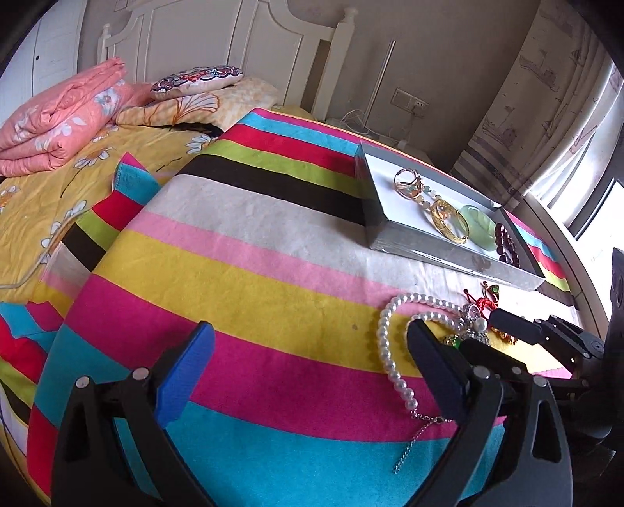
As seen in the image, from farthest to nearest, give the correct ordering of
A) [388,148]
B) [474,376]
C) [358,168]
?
[388,148]
[358,168]
[474,376]

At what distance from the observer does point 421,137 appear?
3.236 feet

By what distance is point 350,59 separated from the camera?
783 millimetres

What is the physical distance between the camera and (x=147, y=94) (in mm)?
655

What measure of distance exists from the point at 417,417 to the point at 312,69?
116.4 centimetres

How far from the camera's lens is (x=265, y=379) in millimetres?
113

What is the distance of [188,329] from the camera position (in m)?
0.118

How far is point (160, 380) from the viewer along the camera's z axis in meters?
0.063

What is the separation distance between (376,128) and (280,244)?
1.067 metres

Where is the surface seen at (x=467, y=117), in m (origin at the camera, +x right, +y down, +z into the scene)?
(0.764, -0.681, 0.846)

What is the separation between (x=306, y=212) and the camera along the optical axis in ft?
0.686

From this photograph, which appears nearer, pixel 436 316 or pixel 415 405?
pixel 415 405

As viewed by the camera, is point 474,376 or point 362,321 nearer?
point 474,376

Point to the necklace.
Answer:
(384, 335)

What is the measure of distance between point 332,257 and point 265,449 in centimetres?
13.7

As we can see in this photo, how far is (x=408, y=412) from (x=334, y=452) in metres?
0.052

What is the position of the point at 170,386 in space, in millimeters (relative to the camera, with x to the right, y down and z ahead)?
(-49, 46, 65)

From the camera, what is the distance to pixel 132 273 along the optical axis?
0.127 metres
